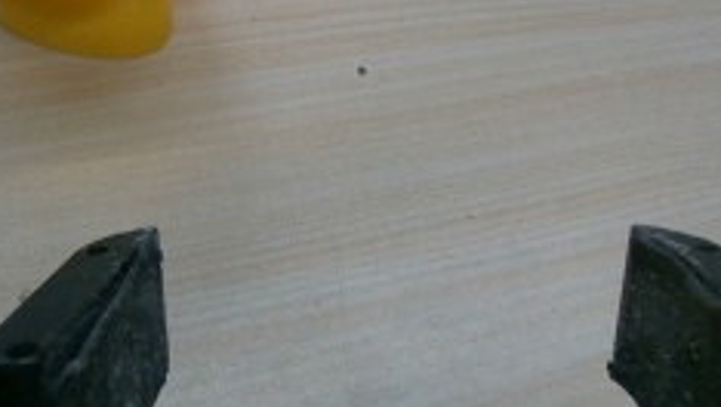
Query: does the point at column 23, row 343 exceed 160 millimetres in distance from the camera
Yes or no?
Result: No.
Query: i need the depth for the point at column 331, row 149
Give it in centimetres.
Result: ~17.7 centimetres.
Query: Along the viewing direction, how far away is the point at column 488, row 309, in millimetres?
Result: ~158 millimetres.
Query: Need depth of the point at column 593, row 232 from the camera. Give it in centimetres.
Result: ~17.6 centimetres.
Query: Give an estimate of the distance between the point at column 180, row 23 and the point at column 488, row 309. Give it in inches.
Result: ~4.7 inches.
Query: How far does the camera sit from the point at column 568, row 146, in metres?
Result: ~0.194 metres.
